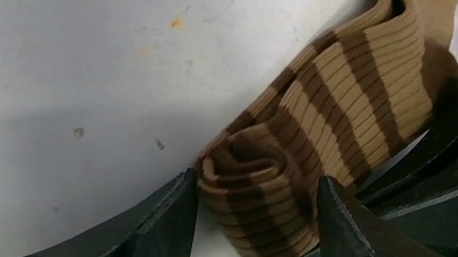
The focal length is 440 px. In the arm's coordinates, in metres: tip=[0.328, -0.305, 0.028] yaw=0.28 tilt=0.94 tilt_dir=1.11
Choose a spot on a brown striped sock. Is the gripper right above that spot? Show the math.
Brown striped sock: at (363, 88)
Where the gripper would land: (255, 183)
Gap right in the picture: about 0.059 m
Gap up in the picture: about 0.026 m
Picture right, in the arm's axes = (cos(yaw), sin(yaw)) = (cos(0.28), sin(0.28)) = (0.961, 0.276)
Picture up, in the arm's axes = (-sin(yaw), cos(yaw)) = (-0.276, 0.961)
Move = gap right * picture right + gap up * picture up = 0.059 * (0.961, 0.276) + 0.026 * (-0.276, 0.961) = (0.050, 0.041) m
New position = tip + move = (0.328, -0.305) + (0.050, 0.041) = (0.378, -0.264) m
Distance to move = sqrt(0.050^2 + 0.041^2) = 0.065 m
Lined up (within 0.02 m)? 0.065 >= 0.02, so no
